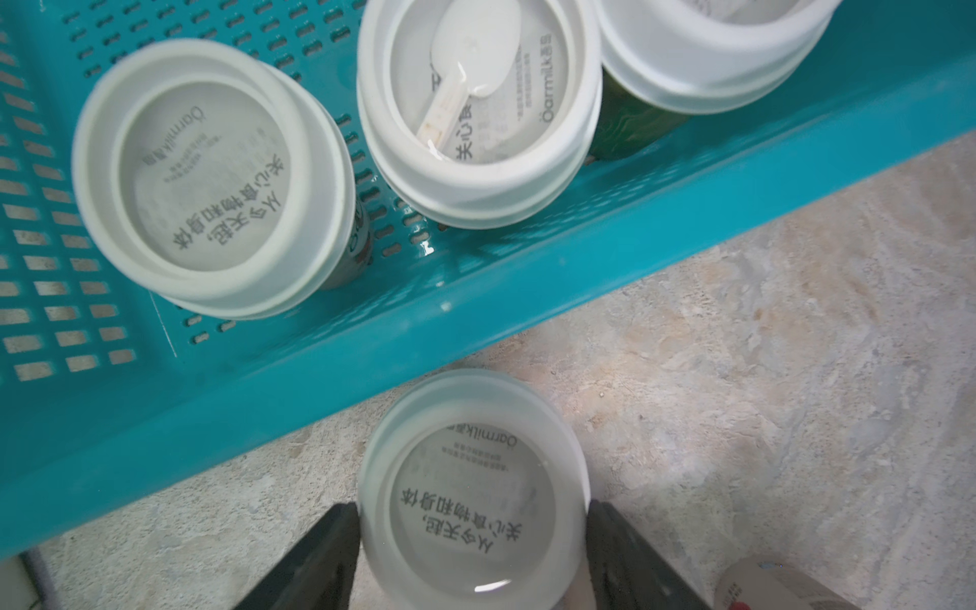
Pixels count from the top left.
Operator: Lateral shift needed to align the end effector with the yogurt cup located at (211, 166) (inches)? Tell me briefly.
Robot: Just about 2.8 inches to the left.
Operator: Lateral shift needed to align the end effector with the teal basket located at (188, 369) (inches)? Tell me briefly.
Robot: Just about 5.6 inches to the left.
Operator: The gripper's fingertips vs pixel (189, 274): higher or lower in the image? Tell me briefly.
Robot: The gripper's fingertips are lower in the image.
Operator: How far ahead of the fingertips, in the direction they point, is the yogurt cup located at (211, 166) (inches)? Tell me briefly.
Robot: Approximately 1.5 inches.
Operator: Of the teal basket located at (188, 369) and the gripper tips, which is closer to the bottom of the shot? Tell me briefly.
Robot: The gripper tips are nearer the bottom of the shot than the teal basket located at (188, 369).
